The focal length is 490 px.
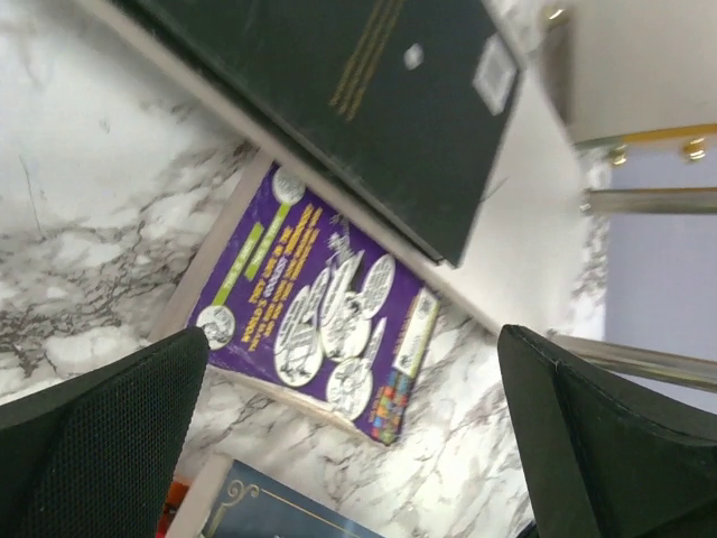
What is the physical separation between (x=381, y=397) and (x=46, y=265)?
225mm

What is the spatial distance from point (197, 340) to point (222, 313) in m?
0.118

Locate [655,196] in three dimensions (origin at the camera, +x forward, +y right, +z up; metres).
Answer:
(0.446, 0.281, 0.068)

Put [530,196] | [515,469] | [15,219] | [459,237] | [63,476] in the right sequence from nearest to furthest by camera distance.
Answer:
[63,476] < [15,219] < [459,237] < [530,196] < [515,469]

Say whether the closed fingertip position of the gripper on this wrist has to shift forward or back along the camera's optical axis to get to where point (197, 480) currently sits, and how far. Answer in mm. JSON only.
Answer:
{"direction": "forward", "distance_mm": 66}

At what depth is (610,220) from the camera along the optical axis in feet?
2.496

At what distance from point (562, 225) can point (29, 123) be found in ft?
1.375

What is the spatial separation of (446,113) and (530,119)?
16.9 cm

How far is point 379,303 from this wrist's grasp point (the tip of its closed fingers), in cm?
19.9

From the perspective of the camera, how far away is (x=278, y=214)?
0.923 feet

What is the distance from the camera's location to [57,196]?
0.224 metres

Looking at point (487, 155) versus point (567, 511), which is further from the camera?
point (487, 155)

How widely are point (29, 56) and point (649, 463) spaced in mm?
263

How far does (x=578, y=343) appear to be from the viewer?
43.5 centimetres

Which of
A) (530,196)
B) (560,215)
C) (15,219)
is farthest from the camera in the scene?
(560,215)

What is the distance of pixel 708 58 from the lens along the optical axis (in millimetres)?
404

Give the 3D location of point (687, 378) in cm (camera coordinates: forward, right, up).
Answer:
(37.0, 26.0, -8.6)

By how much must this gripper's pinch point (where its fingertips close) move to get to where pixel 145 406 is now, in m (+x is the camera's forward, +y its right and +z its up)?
(-0.041, -0.045, -0.010)

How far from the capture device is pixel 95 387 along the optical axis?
0.312 ft

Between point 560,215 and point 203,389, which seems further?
point 560,215

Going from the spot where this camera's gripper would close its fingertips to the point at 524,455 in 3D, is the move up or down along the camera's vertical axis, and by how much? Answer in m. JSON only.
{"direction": "down", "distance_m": 0.028}

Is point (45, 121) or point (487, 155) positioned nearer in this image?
point (45, 121)

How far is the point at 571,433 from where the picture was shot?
0.308ft

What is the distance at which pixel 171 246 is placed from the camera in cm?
26.3

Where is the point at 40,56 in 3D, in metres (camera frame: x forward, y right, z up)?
(0.216, -0.138, 0.093)

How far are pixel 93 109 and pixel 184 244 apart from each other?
78mm

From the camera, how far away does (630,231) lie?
0.743 meters
